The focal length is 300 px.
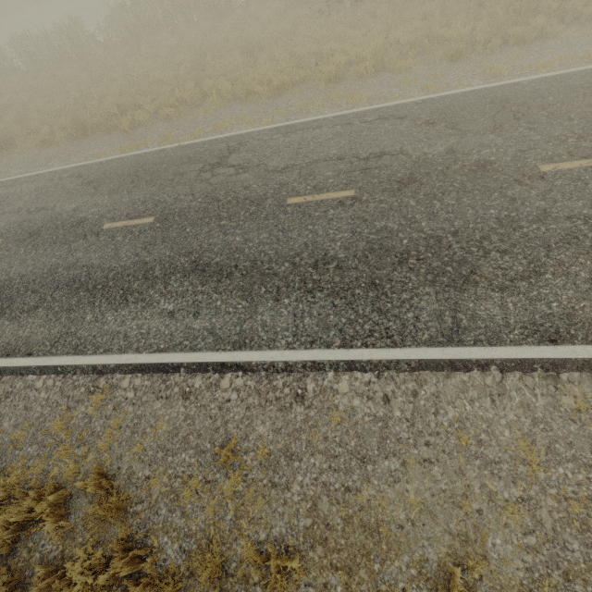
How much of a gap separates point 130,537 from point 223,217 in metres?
5.93

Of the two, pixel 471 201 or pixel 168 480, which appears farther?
pixel 471 201

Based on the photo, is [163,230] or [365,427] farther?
[163,230]

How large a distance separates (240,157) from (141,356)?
581 cm

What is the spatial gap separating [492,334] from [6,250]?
38.4ft

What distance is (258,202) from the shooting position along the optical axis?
6.94m

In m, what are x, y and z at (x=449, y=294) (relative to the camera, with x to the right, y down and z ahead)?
(2.47, -0.02, 4.77)

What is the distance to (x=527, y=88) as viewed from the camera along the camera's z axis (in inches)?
283

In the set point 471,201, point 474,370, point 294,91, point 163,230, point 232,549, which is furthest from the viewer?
point 294,91

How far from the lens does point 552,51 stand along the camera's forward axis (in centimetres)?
813

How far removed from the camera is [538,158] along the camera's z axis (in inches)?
228

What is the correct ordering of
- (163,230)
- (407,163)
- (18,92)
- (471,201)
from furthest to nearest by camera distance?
(18,92) > (163,230) > (407,163) > (471,201)

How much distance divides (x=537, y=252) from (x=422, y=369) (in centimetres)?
274

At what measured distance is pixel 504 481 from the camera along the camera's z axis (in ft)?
11.8

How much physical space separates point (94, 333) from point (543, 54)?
1336cm

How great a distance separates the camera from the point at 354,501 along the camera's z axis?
379 centimetres

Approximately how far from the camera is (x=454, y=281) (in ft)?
16.0

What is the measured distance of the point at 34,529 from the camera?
4359mm

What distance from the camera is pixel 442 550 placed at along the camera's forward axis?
333 cm

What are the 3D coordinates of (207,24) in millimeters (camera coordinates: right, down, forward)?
(-4745, -14582, 15898)

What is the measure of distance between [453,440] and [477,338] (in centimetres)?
149

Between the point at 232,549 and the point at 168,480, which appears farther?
the point at 168,480

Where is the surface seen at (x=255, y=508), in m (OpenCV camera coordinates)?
(-0.54, 2.86, 3.99)
